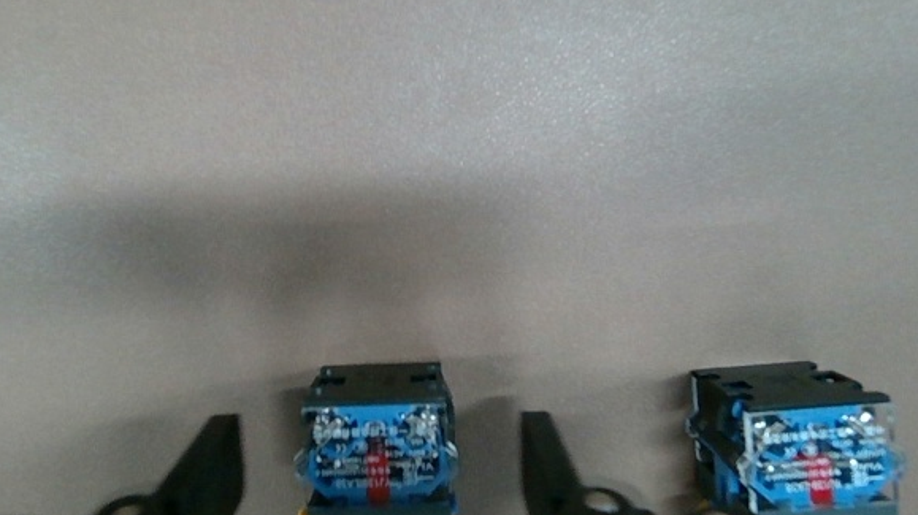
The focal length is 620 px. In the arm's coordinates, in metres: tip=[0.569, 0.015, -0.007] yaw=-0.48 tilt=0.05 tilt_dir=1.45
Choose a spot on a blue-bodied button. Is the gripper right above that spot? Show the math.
Blue-bodied button: at (378, 455)
Going straight down, the gripper lands at: (380, 434)
Gap right in the picture ≈ 0.002 m
Gap up in the picture ≈ 0.010 m (as if seen from straight overhead; perspective puts the point's pixel below the landing spot)
Picture right, in the arm's axes = (cos(yaw), sin(yaw)) = (cos(-0.48), sin(-0.48)) = (0.887, -0.462)
Picture up, in the arm's axes = (-sin(yaw), cos(yaw)) = (0.462, 0.887)
Move = gap right * picture right + gap up * picture up = 0.002 * (0.887, -0.462) + 0.010 * (0.462, 0.887) = (0.006, 0.008) m
Goal = tip + move = (0.569, 0.015) + (0.006, 0.008) = (0.575, 0.023) m
Distance to move = sqrt(0.006^2 + 0.008^2) = 0.010 m
Lined up (within 0.02 m)? 0.010 < 0.02, so yes
